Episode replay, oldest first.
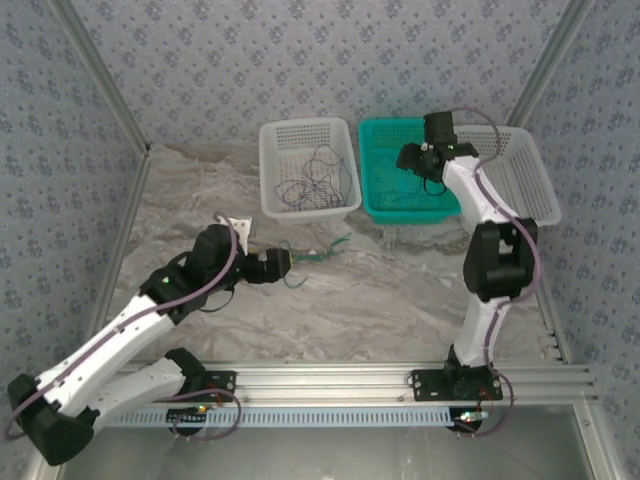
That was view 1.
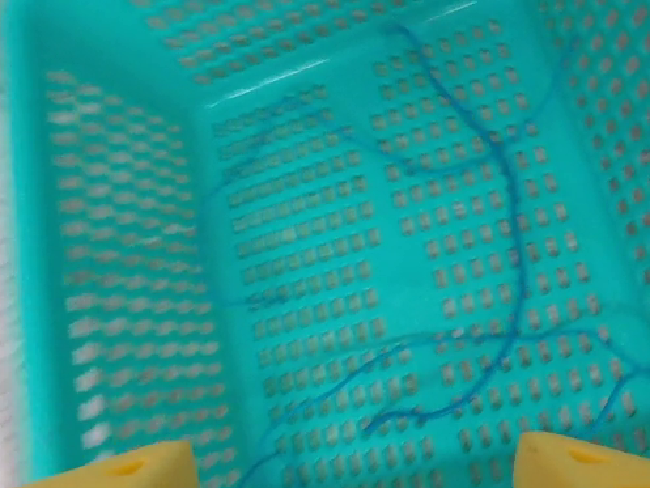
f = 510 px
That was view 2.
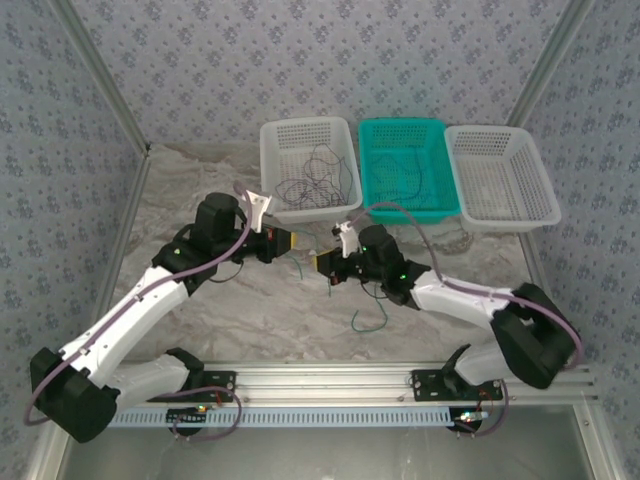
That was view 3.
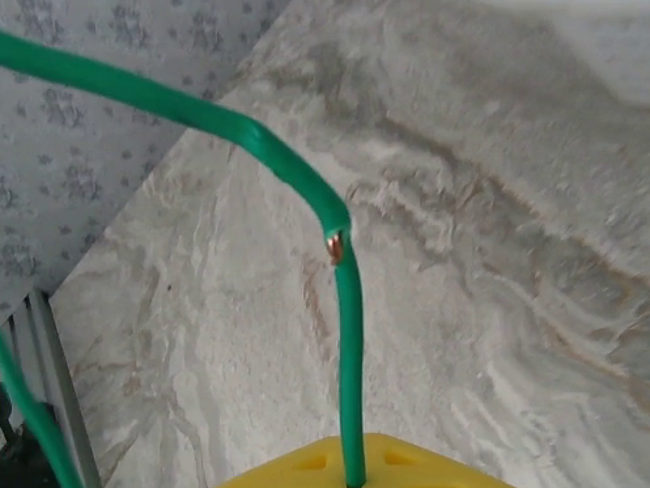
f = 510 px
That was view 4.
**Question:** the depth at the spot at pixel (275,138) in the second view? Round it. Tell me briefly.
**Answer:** The depth is 12 in.

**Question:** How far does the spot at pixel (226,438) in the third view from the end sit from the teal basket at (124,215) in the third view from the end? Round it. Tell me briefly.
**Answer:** approx 5 in

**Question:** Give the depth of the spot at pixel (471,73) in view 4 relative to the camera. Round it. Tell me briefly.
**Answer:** 14 in, roughly.

